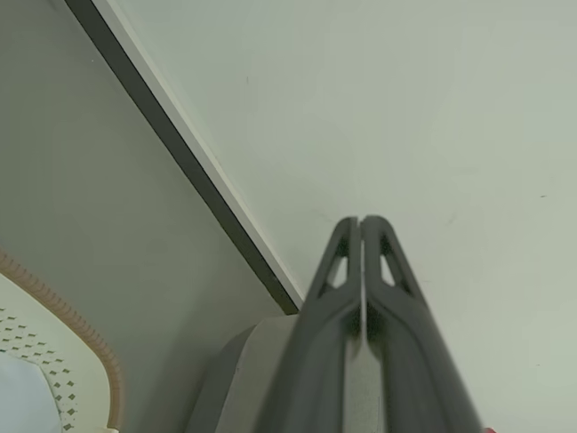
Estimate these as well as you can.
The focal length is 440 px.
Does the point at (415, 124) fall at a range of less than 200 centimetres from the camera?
Yes.
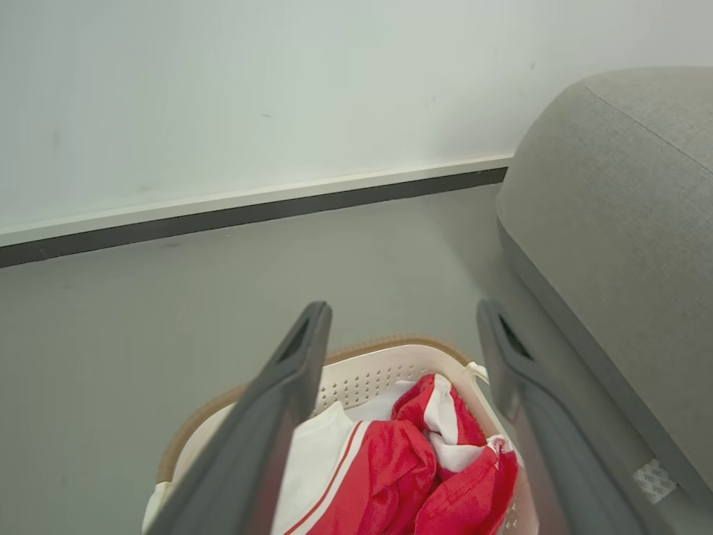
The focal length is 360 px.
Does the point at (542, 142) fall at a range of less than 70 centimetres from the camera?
Yes.
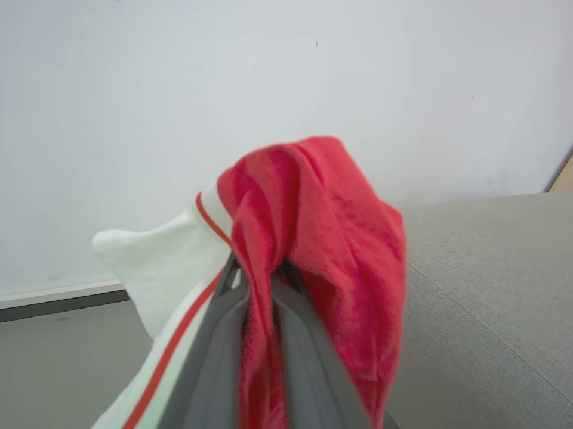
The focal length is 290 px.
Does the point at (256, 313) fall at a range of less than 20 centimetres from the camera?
Yes.
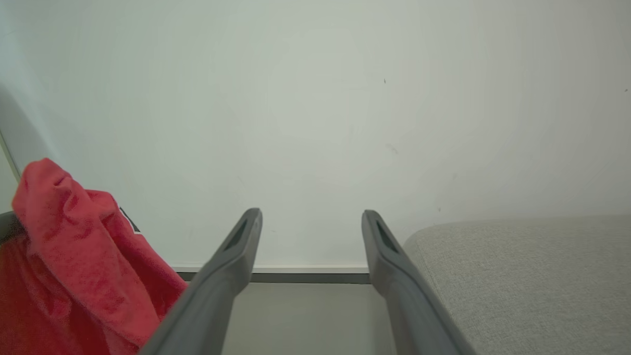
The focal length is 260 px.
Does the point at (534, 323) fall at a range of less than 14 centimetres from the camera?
No.
